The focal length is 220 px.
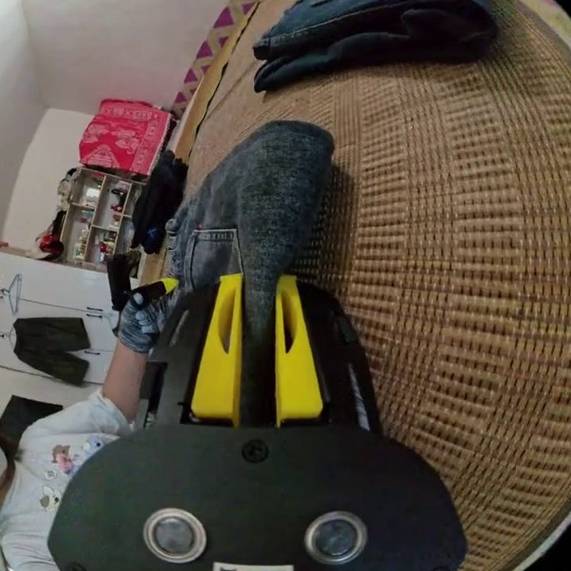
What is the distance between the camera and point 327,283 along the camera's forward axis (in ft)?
0.469

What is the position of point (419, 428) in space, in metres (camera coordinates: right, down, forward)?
(0.063, 0.065, 0.082)

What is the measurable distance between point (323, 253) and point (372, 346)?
0.221 ft

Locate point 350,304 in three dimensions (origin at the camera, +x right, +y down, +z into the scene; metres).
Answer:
(0.037, 0.011, 0.127)

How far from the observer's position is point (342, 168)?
14.1 centimetres

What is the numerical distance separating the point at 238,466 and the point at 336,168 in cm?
16.9

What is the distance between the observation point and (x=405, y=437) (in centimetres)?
8.7

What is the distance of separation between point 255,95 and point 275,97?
0.104 metres

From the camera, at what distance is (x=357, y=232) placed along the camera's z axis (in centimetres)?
12.8

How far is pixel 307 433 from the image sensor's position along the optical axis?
5.0 cm

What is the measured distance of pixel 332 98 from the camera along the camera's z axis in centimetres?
15.2

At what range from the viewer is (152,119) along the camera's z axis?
2227 mm

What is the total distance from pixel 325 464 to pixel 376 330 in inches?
3.10

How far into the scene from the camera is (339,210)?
5.51 inches

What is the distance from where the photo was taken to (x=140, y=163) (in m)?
2.345

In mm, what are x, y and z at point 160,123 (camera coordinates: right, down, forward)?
(-1667, -2215, 2288)
